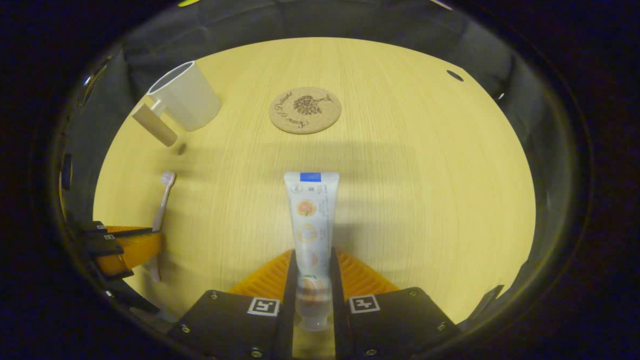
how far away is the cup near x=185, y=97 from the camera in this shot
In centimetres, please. about 14.7 centimetres
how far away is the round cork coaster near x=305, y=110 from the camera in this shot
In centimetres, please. about 21.7 centimetres
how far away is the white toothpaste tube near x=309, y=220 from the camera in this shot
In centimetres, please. about 10.4 centimetres
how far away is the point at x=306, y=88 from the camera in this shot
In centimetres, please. about 23.3 centimetres
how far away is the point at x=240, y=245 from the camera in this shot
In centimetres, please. about 15.8 centimetres
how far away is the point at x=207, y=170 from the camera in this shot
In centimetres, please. about 18.9 centimetres
